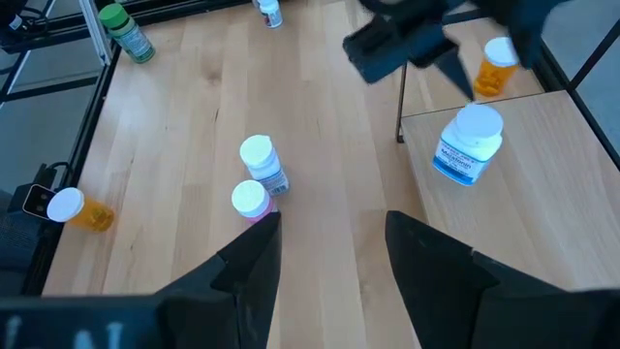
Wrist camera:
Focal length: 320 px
Side of the white-capped white bottle @ [257, 150] with respect to the end effector: left or right? Format: JSON

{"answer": "left"}

What's the forward offset of the white-capped white bottle @ [257, 150] from the fingertips along the tool axis? [millimeters] Roughly is fine. Format: JSON

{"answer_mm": 251}

